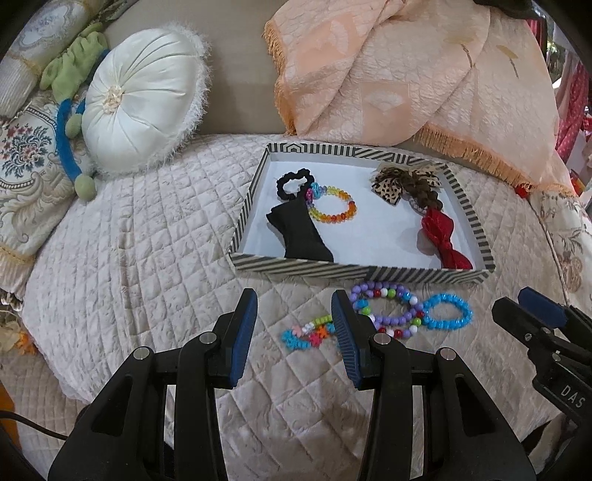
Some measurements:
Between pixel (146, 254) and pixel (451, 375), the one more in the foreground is pixel (451, 375).
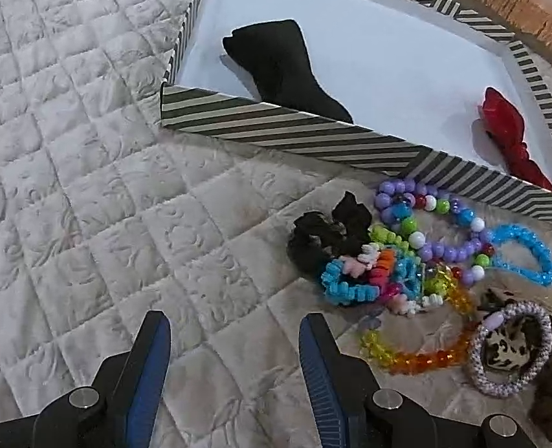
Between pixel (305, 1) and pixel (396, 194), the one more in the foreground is pixel (396, 194).
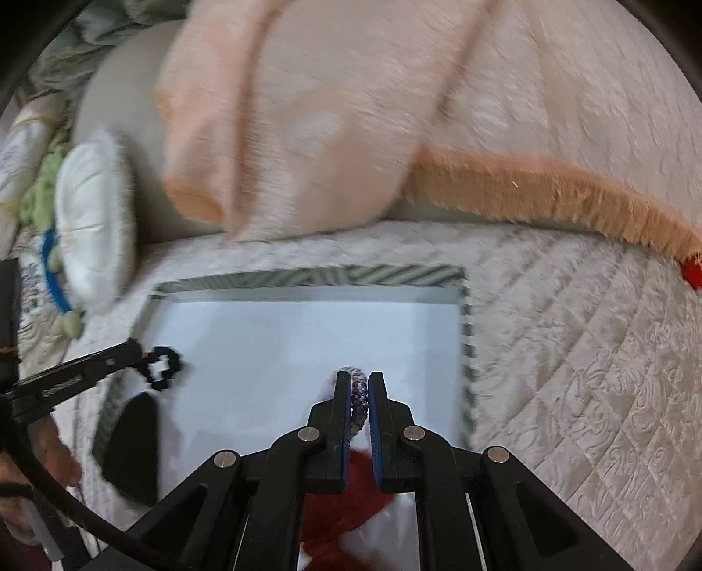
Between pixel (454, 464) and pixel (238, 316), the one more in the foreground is pixel (454, 464).
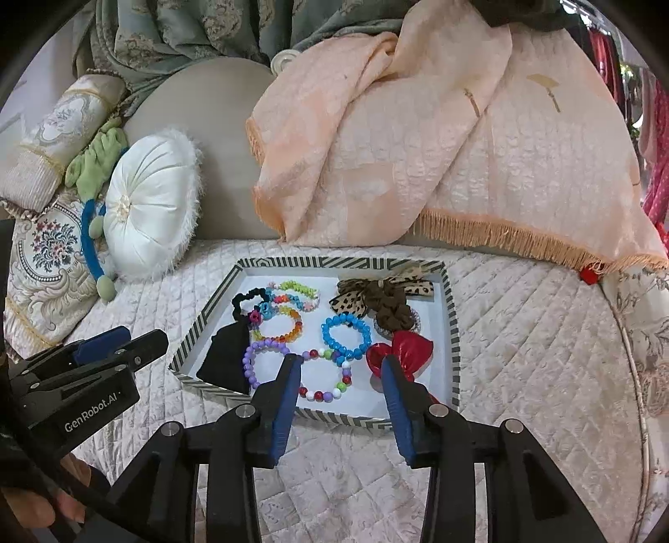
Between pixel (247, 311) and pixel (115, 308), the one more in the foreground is pixel (247, 311).
